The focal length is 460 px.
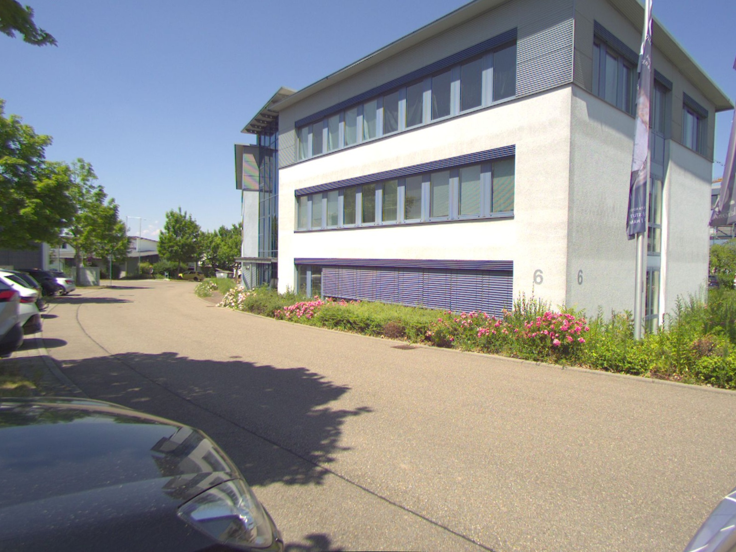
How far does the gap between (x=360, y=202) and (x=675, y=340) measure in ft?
42.8

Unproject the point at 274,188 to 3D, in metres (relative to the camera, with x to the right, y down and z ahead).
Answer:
(-5.58, -5.09, 27.53)

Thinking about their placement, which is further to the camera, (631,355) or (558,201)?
(558,201)

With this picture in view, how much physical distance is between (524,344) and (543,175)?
17.7 ft

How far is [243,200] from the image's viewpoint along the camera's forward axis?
3075cm

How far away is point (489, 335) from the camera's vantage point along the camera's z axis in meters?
9.24

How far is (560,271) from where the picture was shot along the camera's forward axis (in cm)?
1199

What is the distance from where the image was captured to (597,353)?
306 inches

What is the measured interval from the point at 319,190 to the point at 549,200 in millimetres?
11319

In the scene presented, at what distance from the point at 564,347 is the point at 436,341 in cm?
295

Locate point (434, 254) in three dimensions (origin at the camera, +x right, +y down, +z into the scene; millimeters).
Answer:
(2268, -697, 15335)

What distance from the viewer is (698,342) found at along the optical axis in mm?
7276

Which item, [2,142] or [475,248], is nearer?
[475,248]

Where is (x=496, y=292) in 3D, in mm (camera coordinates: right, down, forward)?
(3841, 486, 13610)

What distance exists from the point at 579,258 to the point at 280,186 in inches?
614

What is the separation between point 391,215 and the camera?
1735 cm

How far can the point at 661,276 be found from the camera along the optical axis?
1680cm

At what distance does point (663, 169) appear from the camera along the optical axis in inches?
645

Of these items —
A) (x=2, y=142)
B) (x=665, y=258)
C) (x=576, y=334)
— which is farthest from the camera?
(x=2, y=142)

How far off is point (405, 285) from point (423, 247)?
5.41 ft

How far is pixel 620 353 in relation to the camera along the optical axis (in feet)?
24.7

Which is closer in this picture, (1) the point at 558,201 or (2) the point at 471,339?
(2) the point at 471,339

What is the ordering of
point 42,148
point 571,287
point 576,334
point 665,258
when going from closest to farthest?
point 576,334, point 571,287, point 665,258, point 42,148
